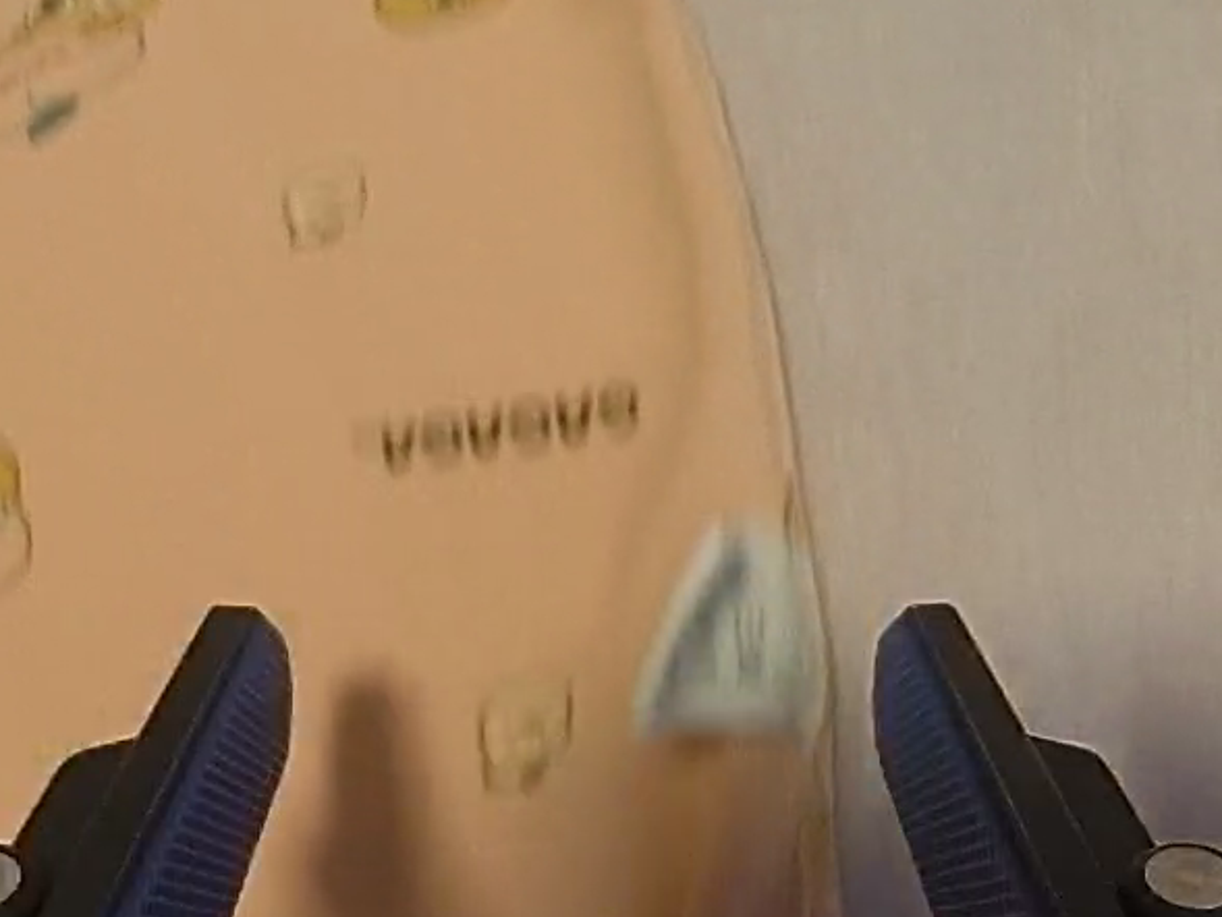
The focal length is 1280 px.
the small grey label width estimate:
1.7 centimeters
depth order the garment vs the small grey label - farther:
the garment
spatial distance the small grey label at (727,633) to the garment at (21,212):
13.3 centimeters
